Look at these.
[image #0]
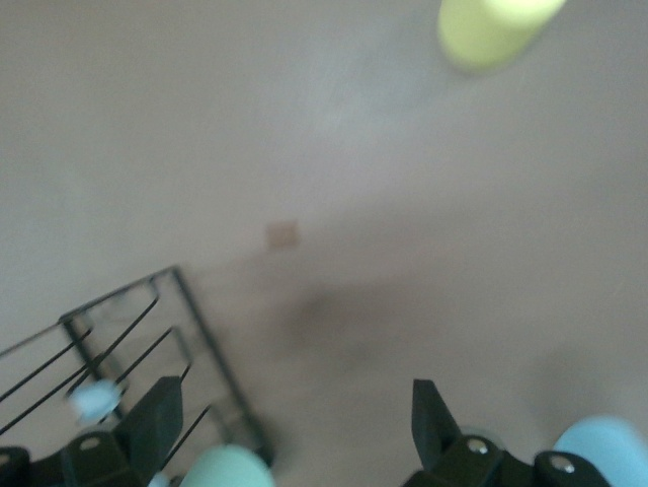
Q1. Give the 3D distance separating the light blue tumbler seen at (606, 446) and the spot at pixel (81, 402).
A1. Approximately 41.6cm

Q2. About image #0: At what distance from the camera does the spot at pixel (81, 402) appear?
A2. Approximately 23.7cm

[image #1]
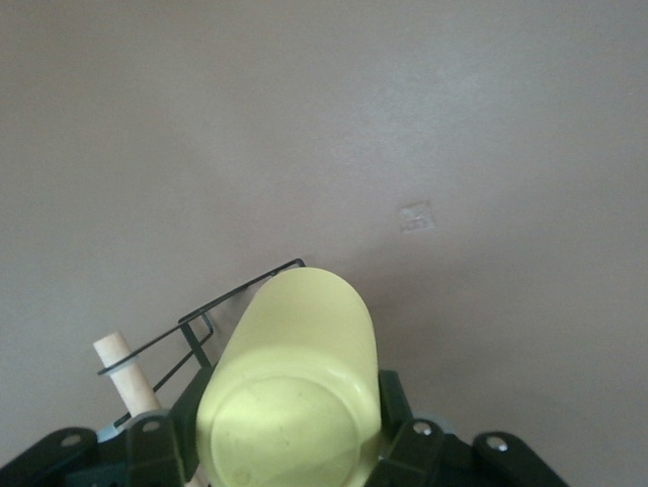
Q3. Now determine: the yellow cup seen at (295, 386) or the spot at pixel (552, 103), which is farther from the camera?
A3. The spot at pixel (552, 103)

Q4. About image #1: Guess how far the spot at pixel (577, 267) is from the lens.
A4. Approximately 31.5cm

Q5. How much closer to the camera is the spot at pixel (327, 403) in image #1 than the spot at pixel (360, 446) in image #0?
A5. 27.0cm

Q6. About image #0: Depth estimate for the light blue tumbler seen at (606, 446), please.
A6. Approximately 34.1cm

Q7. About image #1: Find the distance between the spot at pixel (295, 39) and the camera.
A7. Approximately 33.2cm

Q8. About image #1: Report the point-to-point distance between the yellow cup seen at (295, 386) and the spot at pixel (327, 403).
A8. Approximately 1.1cm

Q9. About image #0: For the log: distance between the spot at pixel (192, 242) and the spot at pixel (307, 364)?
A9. Approximately 16.0cm

